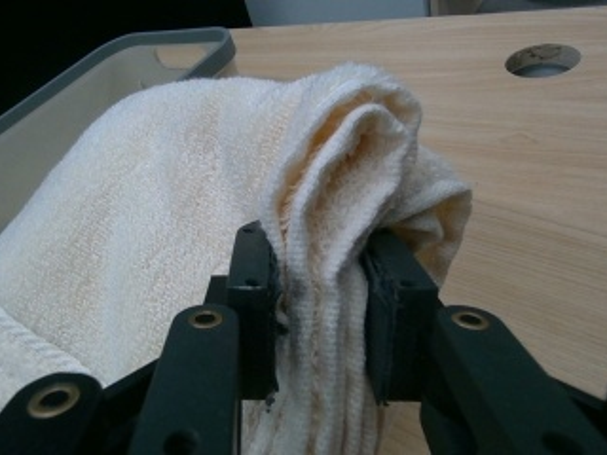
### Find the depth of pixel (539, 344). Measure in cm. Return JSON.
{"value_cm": 18.8}

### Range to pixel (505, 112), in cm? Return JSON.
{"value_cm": 30.0}

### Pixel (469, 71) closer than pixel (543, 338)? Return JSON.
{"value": false}

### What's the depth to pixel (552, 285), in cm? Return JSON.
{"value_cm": 20.5}

